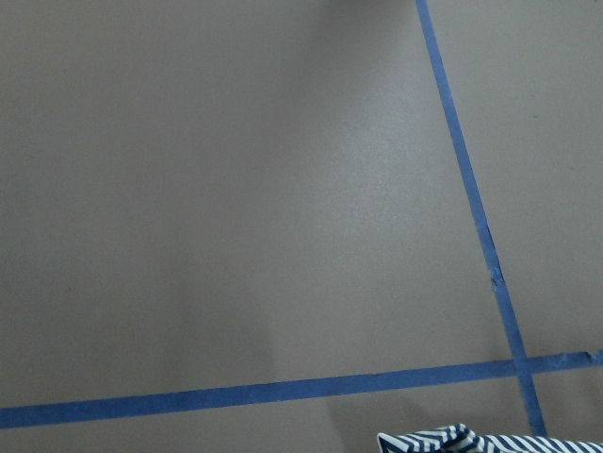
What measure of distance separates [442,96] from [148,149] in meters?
0.221

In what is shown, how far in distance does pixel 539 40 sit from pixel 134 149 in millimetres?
349

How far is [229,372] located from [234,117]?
169 millimetres

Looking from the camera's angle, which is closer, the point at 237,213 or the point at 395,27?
the point at 237,213

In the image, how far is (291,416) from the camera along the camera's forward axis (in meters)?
0.240

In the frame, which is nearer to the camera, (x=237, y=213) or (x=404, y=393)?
(x=404, y=393)

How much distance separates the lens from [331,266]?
0.902 feet

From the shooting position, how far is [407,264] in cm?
28.4

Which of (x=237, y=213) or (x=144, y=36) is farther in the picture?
(x=144, y=36)

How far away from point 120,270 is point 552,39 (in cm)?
39.9

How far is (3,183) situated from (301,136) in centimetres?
18.9

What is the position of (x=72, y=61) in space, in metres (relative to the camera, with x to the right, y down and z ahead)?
(-0.160, -0.116, 0.304)

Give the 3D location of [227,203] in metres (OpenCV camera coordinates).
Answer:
(-0.048, -0.016, 0.280)

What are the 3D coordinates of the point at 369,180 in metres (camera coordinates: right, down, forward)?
(0.047, -0.033, 0.301)

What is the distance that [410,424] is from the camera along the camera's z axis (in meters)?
0.248

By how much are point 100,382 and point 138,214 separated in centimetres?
9.8

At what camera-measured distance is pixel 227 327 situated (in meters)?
0.252

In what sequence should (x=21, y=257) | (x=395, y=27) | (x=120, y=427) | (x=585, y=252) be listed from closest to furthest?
(x=120, y=427), (x=21, y=257), (x=585, y=252), (x=395, y=27)

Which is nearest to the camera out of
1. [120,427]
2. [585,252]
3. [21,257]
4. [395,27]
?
[120,427]

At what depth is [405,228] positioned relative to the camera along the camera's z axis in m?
0.293

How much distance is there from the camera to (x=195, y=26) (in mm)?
330

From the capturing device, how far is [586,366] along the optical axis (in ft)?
0.907

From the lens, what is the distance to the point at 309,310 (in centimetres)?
26.3
